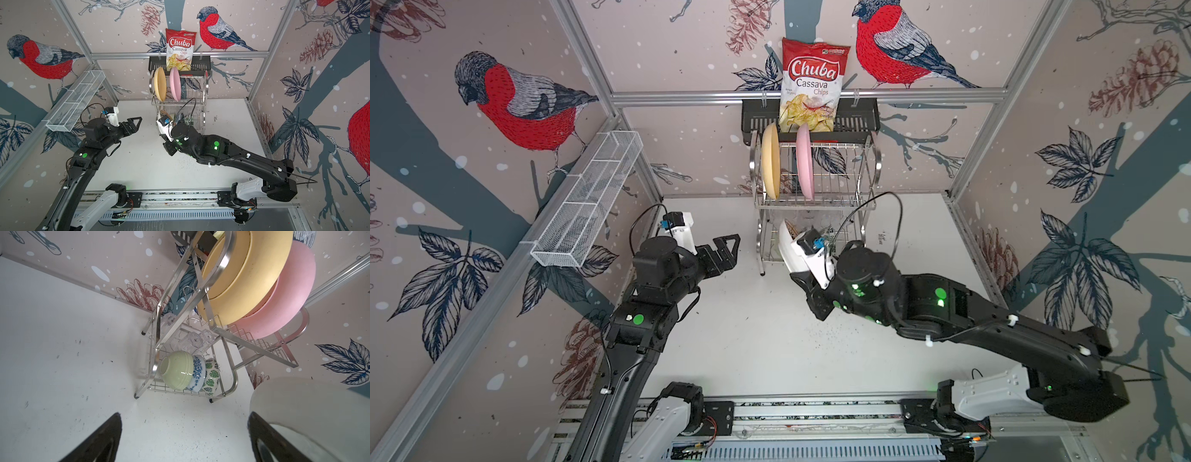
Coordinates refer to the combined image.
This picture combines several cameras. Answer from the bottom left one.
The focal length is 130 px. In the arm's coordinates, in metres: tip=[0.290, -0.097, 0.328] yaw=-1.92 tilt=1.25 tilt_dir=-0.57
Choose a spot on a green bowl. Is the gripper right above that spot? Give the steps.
Green bowl: pixel (176, 371)
Spot straight below the gripper: (103, 451)
Offset right in the picture ≈ 0.103 m
Offset up in the picture ≈ 0.158 m
Picture right, in the arm's axes = (cos(yaw), sin(yaw)) = (cos(-1.92), sin(-1.92)) = (-0.342, -0.940)
Picture up, in the arm's axes = (-sin(yaw), cos(yaw)) = (0.940, -0.342)
Move = offset right × picture right + offset up × picture up = 0.103 × (-0.342, -0.940) + 0.158 × (0.940, -0.342) = (0.113, -0.151) m
Target = tip + move = (0.290, -0.097) + (0.113, -0.151) = (0.403, -0.248) m
Distance to move = √(0.113² + (-0.151)²) = 0.189 m
Lined up (within 0.02 m)? 0.189 ≥ 0.02, so no
